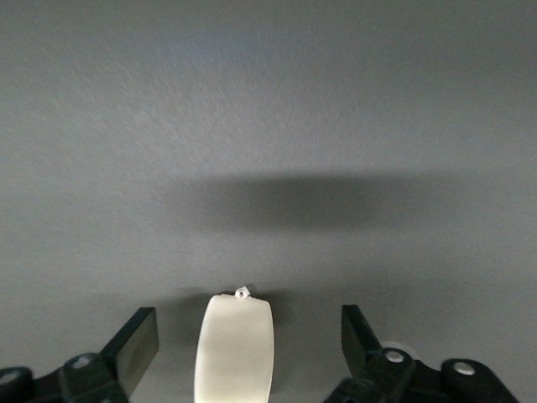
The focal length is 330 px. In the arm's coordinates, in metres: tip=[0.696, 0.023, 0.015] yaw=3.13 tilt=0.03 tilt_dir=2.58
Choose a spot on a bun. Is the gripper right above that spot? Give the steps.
Bun: pixel (237, 352)
Where the gripper would land: (250, 328)
Gap right in the picture ≈ -0.006 m
Gap up in the picture ≈ -0.005 m
Picture right, in the arm's axes = (cos(yaw), sin(yaw)) = (cos(3.13), sin(3.13)) = (-1.000, 0.012)
Picture up, in the arm's axes = (-sin(yaw), cos(yaw)) = (-0.012, -1.000)
Move = gap right × picture right + gap up × picture up = -0.006 × (-1.000, 0.012) + (-0.005) × (-0.012, -1.000) = (0.006, 0.005) m
Goal = tip + move = (0.696, 0.023) + (0.006, 0.005) = (0.702, 0.028) m
Distance to move = √(0.006² + 0.005²) = 0.008 m
Lined up (within 0.02 m)? 0.008 < 0.02, so yes
